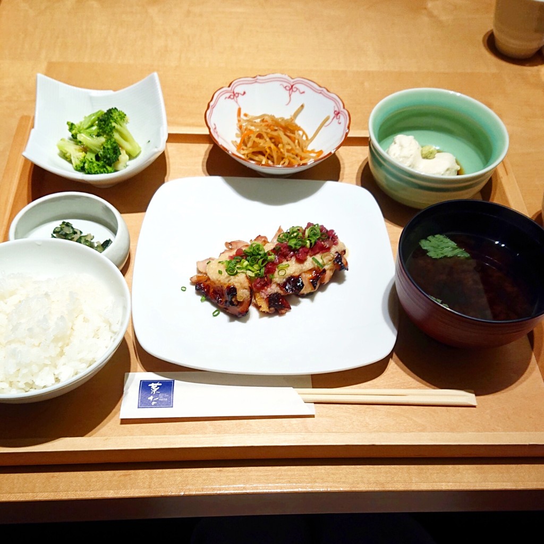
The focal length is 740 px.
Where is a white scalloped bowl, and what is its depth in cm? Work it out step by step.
Location: (278, 105)
Opposite edges: (206, 110), (349, 120)
Size in pixels = sqrt((349 - 206)**2 + (120 - 110)**2) = 143 px
Actual size ~ 13.9 cm
Distance = focal length * actual size / size in pixels = 740 * 13.9 / 143 = 71.9 cm
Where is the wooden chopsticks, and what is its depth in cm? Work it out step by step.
Location: (389, 397)
Opposite edges: (295, 390), (474, 398)
Size in pixels = sqrt((474 - 295)**2 + (398 - 390)**2) = 179 px
Actual size ~ 13.6 cm
Distance = focal length * actual size / size in pixels = 740 * 13.6 / 179 = 56.2 cm
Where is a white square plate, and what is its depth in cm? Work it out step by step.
Location: (258, 336)
Opposite edges: (134, 264), (393, 294)
Size in pixels = sqrt((393 - 134)**2 + (294 - 264)**2) = 261 px
Actual size ~ 21.3 cm
Distance = focal length * actual size / size in pixels = 740 * 21.3 / 261 = 60.4 cm
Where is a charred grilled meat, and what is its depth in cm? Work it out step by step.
Location: (271, 270)
Opposite edges: (197, 290), (345, 248)
Size in pixels = sqrt((345 - 197)**2 + (290 - 248)**2) = 154 px
Actual size ~ 12.5 cm
Distance = focal length * actual size / size in pixels = 740 * 12.5 / 154 = 60.1 cm
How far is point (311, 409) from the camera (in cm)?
55.0
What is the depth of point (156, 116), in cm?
70.0
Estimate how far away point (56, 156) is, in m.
0.675
